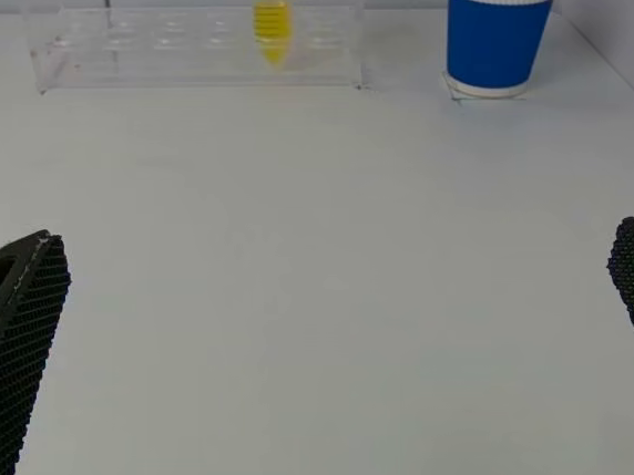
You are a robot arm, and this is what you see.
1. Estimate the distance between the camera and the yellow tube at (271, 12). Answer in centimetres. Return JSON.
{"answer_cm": 50.8}
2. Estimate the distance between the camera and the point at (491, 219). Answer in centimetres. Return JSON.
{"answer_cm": 39.0}
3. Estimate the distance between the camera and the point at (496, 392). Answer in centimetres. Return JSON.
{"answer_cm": 28.8}
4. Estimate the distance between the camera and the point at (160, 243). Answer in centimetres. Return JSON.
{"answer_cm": 36.7}
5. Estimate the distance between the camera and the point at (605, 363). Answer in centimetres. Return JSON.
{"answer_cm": 30.2}
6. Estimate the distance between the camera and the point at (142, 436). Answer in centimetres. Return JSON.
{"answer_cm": 26.4}
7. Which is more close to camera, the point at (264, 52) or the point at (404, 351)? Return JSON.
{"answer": "point at (404, 351)"}
